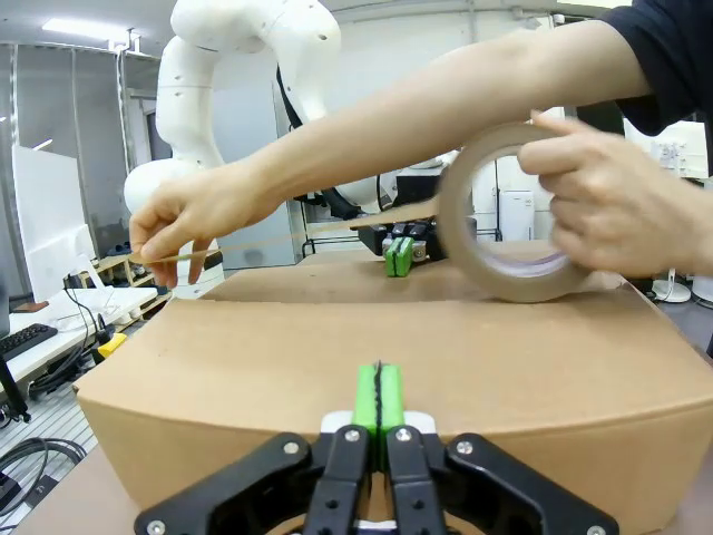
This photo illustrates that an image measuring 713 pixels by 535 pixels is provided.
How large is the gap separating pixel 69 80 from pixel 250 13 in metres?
3.097

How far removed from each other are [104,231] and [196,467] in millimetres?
3543

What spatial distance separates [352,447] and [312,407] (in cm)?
6.9

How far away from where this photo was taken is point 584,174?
0.188 metres

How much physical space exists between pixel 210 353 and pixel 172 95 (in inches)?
23.81

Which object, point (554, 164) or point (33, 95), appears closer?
point (554, 164)

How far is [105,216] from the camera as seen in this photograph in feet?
9.753

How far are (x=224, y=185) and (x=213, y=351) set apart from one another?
133mm

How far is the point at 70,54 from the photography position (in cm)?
228.5

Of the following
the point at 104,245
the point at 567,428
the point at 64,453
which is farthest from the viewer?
the point at 104,245

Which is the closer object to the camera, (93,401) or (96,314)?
(93,401)

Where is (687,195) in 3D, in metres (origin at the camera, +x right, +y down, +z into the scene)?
(0.187, -0.046, 0.164)

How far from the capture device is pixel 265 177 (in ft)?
0.944

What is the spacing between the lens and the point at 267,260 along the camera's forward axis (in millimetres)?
4099

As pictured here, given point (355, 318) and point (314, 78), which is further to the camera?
point (314, 78)

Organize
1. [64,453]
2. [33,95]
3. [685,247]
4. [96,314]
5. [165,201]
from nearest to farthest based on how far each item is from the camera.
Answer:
[685,247] < [165,201] < [64,453] < [96,314] < [33,95]

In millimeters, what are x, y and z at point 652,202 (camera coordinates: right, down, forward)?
(161, -40, 171)

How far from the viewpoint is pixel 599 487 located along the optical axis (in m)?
0.140

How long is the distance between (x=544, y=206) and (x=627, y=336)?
400.5 cm

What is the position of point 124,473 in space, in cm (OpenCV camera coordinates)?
(-14.5, 12.2, 19.7)

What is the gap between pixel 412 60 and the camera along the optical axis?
11.437 ft

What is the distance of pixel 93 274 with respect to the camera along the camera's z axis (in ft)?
3.276

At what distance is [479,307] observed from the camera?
0.246 metres
